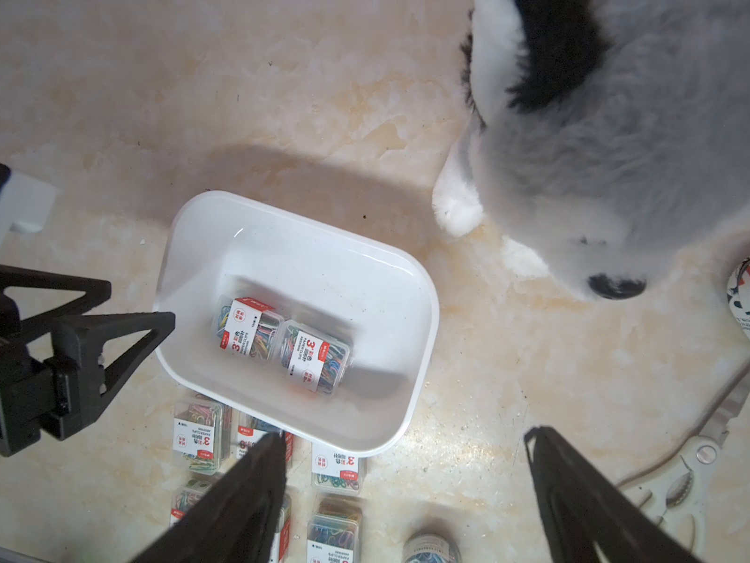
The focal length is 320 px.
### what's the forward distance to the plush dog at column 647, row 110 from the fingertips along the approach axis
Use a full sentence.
Depth-wise, along the approach, the plush dog at column 647, row 110 lies in front of the fingers by 3.0 centimeters.

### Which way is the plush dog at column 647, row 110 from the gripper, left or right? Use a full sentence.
Aligning the TCP with the plush dog at column 647, row 110 requires a shift to the right.

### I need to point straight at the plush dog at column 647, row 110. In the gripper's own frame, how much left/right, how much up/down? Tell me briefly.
Move 6.3 centimeters to the right and 8.7 centimeters up.

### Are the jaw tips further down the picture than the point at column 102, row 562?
No.

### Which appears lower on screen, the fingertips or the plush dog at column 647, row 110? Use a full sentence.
The fingertips are lower in the shot.

